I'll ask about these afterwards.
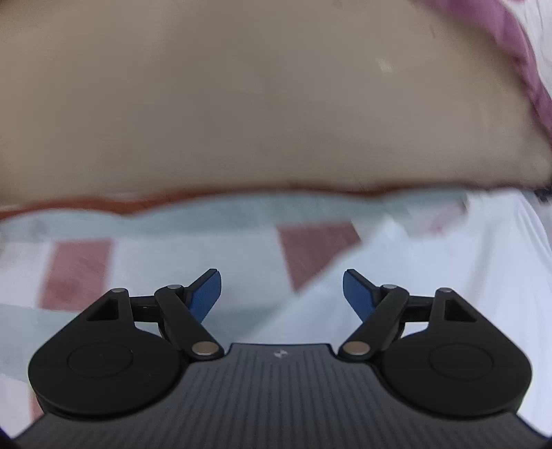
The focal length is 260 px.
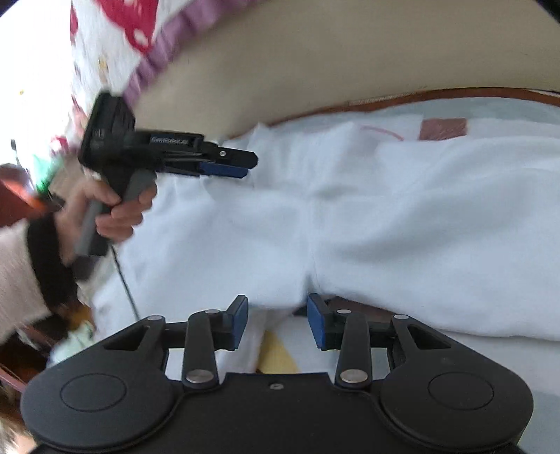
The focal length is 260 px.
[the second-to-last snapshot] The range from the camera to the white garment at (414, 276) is 177 mm.
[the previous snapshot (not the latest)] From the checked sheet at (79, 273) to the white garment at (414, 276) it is 261 mm.
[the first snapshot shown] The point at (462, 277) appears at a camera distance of 181 mm.
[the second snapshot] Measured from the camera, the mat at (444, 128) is 174 mm away.
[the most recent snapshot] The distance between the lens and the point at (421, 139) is 186 mm.
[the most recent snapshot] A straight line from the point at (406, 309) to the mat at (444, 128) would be 163 mm long.
